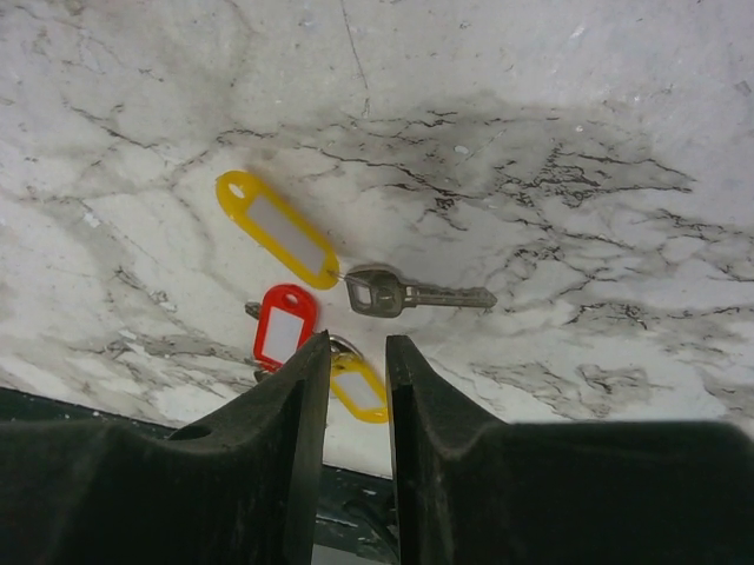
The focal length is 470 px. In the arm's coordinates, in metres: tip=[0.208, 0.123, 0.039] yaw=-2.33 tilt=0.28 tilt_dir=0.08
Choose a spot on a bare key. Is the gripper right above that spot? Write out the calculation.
Bare key: at (415, 291)
Where the gripper would land: (374, 287)
Gap right in the image: about 0.015 m
Gap up in the image: about 0.000 m
Image right, in the arm's axes = (cos(yaw), sin(yaw)) = (cos(-2.33), sin(-2.33)) = (-0.688, -0.725)
Image up, in the arm's axes = (-sin(yaw), cos(yaw)) = (0.725, -0.688)
Move = gap right * image right + gap up * image up = 0.015 * (-0.688, -0.725) + 0.000 * (0.725, -0.688) = (-0.010, -0.011) m
Goal = tip + move = (0.208, 0.123) + (-0.010, -0.011) = (0.198, 0.112) m
Length of the move = sqrt((-0.010)^2 + (-0.011)^2) = 0.015 m
Lined up (within 0.02 m)? 0.015 < 0.02, so yes
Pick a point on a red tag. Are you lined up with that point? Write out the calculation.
Red tag: at (283, 324)
Where the gripper would land: (374, 287)
Gap right in the image: about -0.037 m
Gap up in the image: about -0.022 m
Image right, in the arm's axes = (cos(yaw), sin(yaw)) = (cos(-2.33), sin(-2.33)) = (-0.688, -0.725)
Image up, in the arm's axes = (-sin(yaw), cos(yaw)) = (0.725, -0.688)
Move = gap right * image right + gap up * image up = -0.037 * (-0.688, -0.725) + (-0.022) * (0.725, -0.688) = (0.010, 0.042) m
Goal = tip + move = (0.208, 0.123) + (0.010, 0.042) = (0.218, 0.165) m
Length of the move = sqrt(0.010^2 + 0.042^2) = 0.043 m
Lined up (within 0.02 m)? 0.043 >= 0.02, so no
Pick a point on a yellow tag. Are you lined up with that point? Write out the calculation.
Yellow tag: at (276, 228)
Where the gripper would land: (374, 287)
Gap right in the image: about -0.027 m
Gap up in the image: about 0.030 m
Image right, in the arm's axes = (cos(yaw), sin(yaw)) = (cos(-2.33), sin(-2.33)) = (-0.688, -0.725)
Image up, in the arm's axes = (-sin(yaw), cos(yaw)) = (0.725, -0.688)
Move = gap right * image right + gap up * image up = -0.027 * (-0.688, -0.725) + 0.030 * (0.725, -0.688) = (0.040, -0.001) m
Goal = tip + move = (0.208, 0.123) + (0.040, -0.001) = (0.248, 0.122) m
Length of the move = sqrt(0.040^2 + (-0.001)^2) = 0.040 m
Lined up (within 0.02 m)? 0.040 >= 0.02, so no
